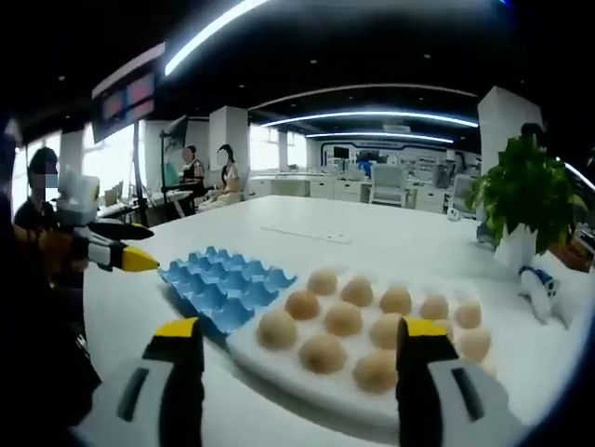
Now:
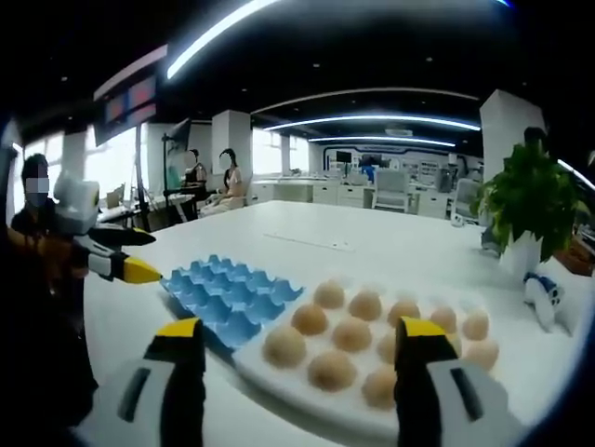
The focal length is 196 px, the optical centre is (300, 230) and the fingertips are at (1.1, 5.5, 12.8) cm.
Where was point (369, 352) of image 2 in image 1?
[361, 337]
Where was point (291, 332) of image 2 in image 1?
[284, 316]
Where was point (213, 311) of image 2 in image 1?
[209, 299]
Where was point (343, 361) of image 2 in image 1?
[334, 345]
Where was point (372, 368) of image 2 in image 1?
[363, 352]
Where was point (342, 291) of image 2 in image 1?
[335, 278]
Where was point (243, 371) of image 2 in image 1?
[237, 355]
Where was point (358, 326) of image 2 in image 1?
[349, 311]
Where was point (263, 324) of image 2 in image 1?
[257, 310]
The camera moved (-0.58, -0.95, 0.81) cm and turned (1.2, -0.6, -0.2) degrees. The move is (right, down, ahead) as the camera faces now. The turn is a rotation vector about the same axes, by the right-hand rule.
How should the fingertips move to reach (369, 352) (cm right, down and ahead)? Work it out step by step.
Match in image 1: (361, 337)
Lens distortion: too large to triangulate
Depth by eye ~ 15.4 cm
Right of the camera ~ 6.7 cm
Down from the camera ~ 11.8 cm
From the fingertips = (right, down, depth) - fingertips = (6.7, 11.8, 15.4) - (1.1, 5.5, 12.8) = (5.6, 6.3, 2.6) cm
Would the fingertips close on that exact spot? no
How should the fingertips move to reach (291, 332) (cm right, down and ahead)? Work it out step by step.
Match in image 1: (284, 316)
Lens distortion: too large to triangulate
Depth by eye ~ 16.6 cm
Right of the camera ~ -0.8 cm
Down from the camera ~ 9.5 cm
From the fingertips = (right, down, depth) - fingertips = (-0.8, 9.5, 16.6) - (1.1, 5.5, 12.8) = (-1.9, 4.0, 3.8) cm
Would the fingertips close on that exact spot? no
